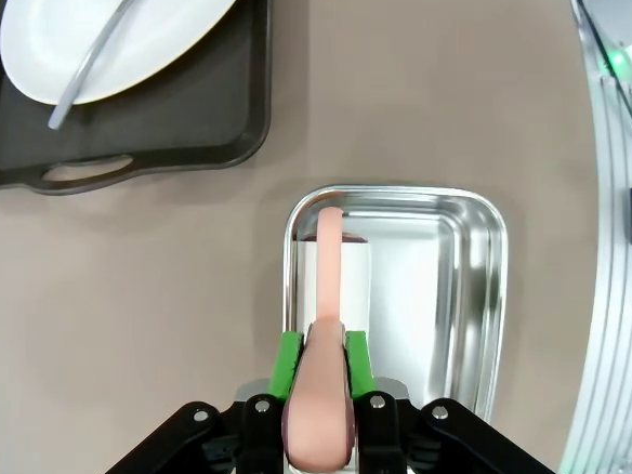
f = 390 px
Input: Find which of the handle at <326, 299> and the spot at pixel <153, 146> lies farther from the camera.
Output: The spot at pixel <153, 146> is further away.
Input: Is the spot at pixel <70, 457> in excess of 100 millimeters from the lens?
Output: Yes.
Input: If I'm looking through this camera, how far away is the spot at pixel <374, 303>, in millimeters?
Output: 267 millimeters or so.
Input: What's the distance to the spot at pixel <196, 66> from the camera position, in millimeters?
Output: About 266 millimeters from the camera.
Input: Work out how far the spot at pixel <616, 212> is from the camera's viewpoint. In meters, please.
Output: That's 0.413 meters.
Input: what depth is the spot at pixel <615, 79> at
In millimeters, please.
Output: 406 millimeters, roughly.
